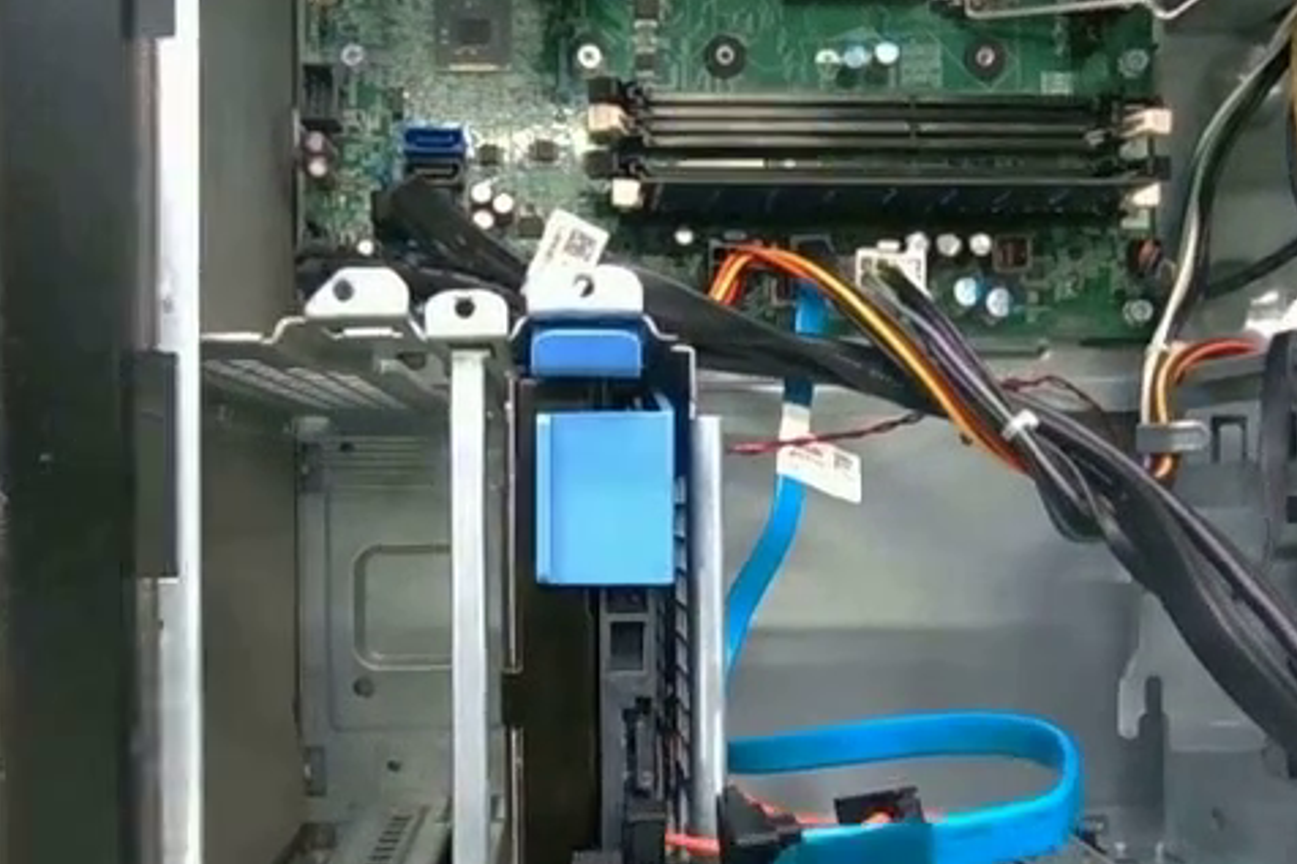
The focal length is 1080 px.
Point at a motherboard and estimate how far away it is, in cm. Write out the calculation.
Pixel: (693, 36)
Opposite edges: (303, 81), (1151, 81)
Size in pixels = 1151 - 303 = 848 px
Real size ≈ 24.0 cm
Distance = focal length · real size / size in pixels = 1080 · 24.0 / 848 = 30.6 cm
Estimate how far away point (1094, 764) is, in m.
0.326
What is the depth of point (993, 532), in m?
0.326
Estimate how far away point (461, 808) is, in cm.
16.7
